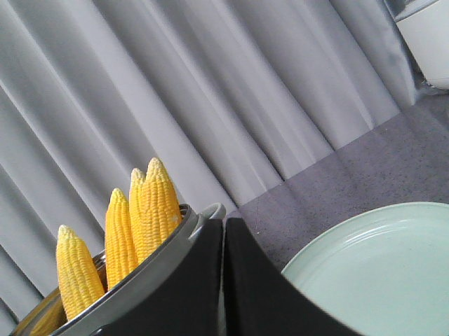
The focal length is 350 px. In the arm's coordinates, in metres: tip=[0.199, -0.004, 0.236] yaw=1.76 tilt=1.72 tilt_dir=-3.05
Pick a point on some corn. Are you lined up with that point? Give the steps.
Corn: at (157, 203)
Spot straight below the gripper: below the image
Error right in the image ≈ -0.098 m
Error up in the image ≈ 0.263 m
Image right, in the arm's axes = (cos(yaw), sin(yaw)) = (cos(1.76), sin(1.76)) = (-0.188, 0.982)
Image up, in the arm's axes = (-sin(yaw), cos(yaw)) = (-0.982, -0.188)
Move = error right × image right + error up × image up = -0.098 × (-0.188, 0.982) + 0.263 × (-0.982, -0.188) = (-0.240, -0.146) m
Target = tip + move = (0.199, -0.004) + (-0.240, -0.146) = (-0.041, -0.150) m
Distance to move = √((-0.240)² + (-0.146)²) = 0.281 m
Lined up (within 0.02 m)? 0.281 ≥ 0.02, so no
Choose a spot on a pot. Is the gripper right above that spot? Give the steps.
Pot: at (139, 287)
Spot straight below the gripper: below the image
Error right in the image ≈ -0.117 m
Error up in the image ≈ 0.159 m
Image right, in the arm's axes = (cos(yaw), sin(yaw)) = (cos(1.76), sin(1.76)) = (-0.188, 0.982)
Image up, in the arm's axes = (-sin(yaw), cos(yaw)) = (-0.982, -0.188)
Move = error right × image right + error up × image up = -0.117 × (-0.188, 0.982) + 0.159 × (-0.982, -0.188) = (-0.134, -0.145) m
Target = tip + move = (0.199, -0.004) + (-0.134, -0.145) = (0.065, -0.149) m
Distance to move = √((-0.134)² + (-0.145)²) = 0.197 m
Lined up (within 0.02 m)? 0.197 ≥ 0.02, so no
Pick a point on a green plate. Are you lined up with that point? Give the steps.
Green plate: at (378, 273)
Spot straight below the gripper: below the image
Error right in the image ≈ 0.062 m
Error up in the image ≈ 0.173 m
Image right, in the arm's axes = (cos(yaw), sin(yaw)) = (cos(1.76), sin(1.76)) = (-0.188, 0.982)
Image up, in the arm's axes = (-sin(yaw), cos(yaw)) = (-0.982, -0.188)
Move = error right × image right + error up × image up = 0.062 × (-0.188, 0.982) + 0.173 × (-0.982, -0.188) = (-0.182, 0.028) m
Target = tip + move = (0.199, -0.004) + (-0.182, 0.028) = (0.017, 0.024) m
Distance to move = √((-0.182)² + 0.028²) = 0.184 m
Lined up (within 0.02 m)? 0.184 ≥ 0.02, so no
